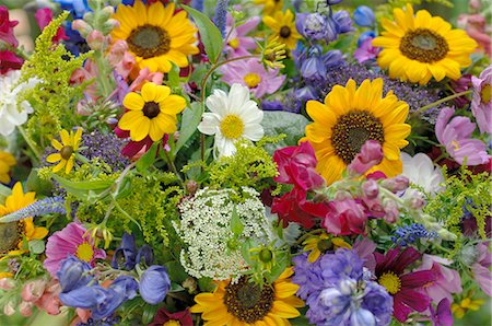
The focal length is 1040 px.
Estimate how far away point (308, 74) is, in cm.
106.0
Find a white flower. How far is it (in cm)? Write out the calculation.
Location: (232, 118)
Endpoints: (220, 155), (242, 85)
Size in pixels = sqrt((242 - 220)^2 + (155 - 85)^2) = 73 px
Actual size ≈ 6.9 cm
Distance from the camera = focal length * actual size / size in pixels = 1040 * 6.9 / 73 = 98.3 cm
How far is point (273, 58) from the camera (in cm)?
97.9
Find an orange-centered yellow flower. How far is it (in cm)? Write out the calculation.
Location: (422, 47)
Endpoints: (374, 38), (469, 56)
Size in pixels = sqrt((469 - 374)^2 + (56 - 38)^2) = 97 px
Actual size ≈ 10.2 cm
Distance from the camera = focal length * actual size / size in pixels = 1040 * 10.2 / 97 = 109.4 cm
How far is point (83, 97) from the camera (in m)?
1.068
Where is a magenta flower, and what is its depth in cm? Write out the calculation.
Location: (403, 281)
Endpoints: (390, 249), (414, 310)
Size in pixels = sqrt((414 - 390)^2 + (310 - 249)^2) = 66 px
Actual size ≈ 6.0 cm
Distance from the camera = focal length * actual size / size in pixels = 1040 * 6.0 / 66 = 94.5 cm
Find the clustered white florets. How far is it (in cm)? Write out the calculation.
Location: (219, 232)
Endpoints: (189, 274), (248, 188)
Size in pixels = sqrt((248 - 189)^2 + (274 - 188)^2) = 104 px
Actual size ≈ 9.2 cm
Distance from the camera = focal length * actual size / size in pixels = 1040 * 9.2 / 104 = 92.0 cm
